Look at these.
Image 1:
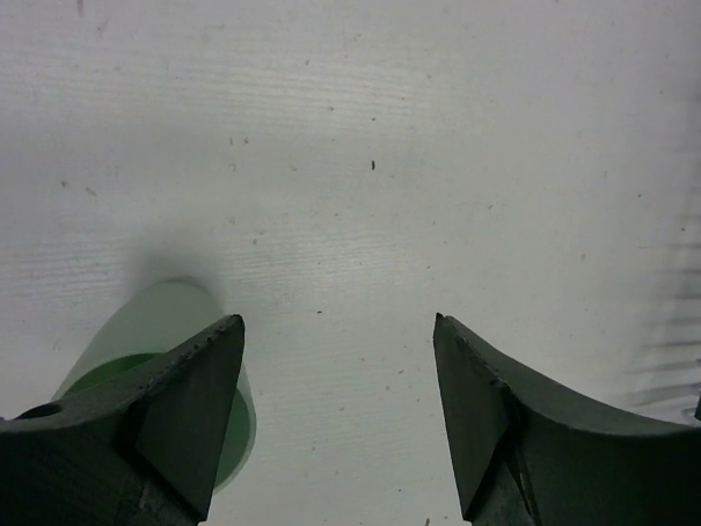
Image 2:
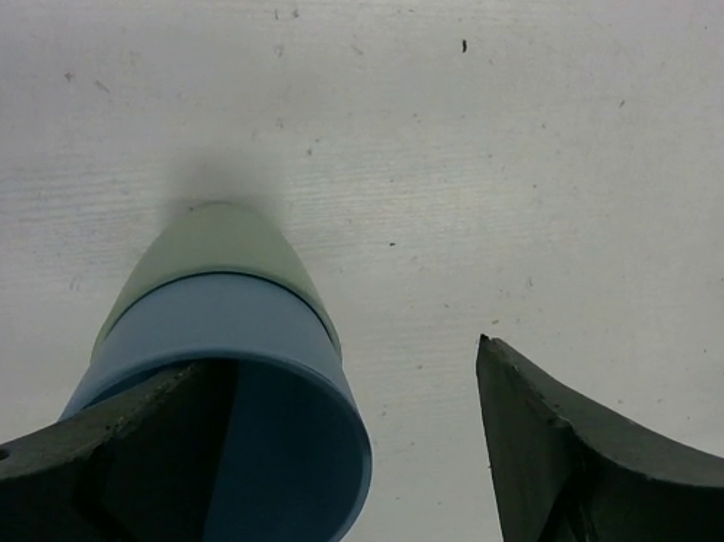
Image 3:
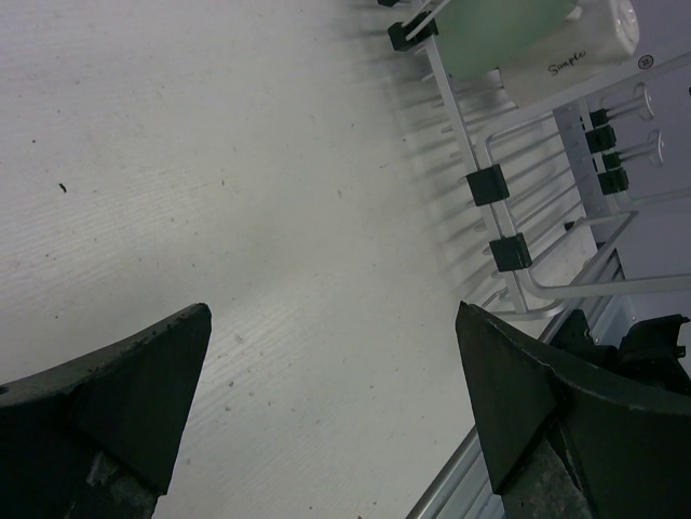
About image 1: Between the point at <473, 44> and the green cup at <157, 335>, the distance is 24.4 cm.
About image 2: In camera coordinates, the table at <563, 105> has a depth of 28.1 cm.
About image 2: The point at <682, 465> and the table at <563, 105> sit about 24.8 cm from each other.
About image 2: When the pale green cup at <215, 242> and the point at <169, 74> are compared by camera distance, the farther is the point at <169, 74>.
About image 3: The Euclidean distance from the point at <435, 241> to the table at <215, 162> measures 23.0 cm.
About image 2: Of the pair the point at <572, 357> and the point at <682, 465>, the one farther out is the point at <572, 357>.
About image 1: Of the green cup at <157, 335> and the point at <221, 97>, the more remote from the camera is the point at <221, 97>.
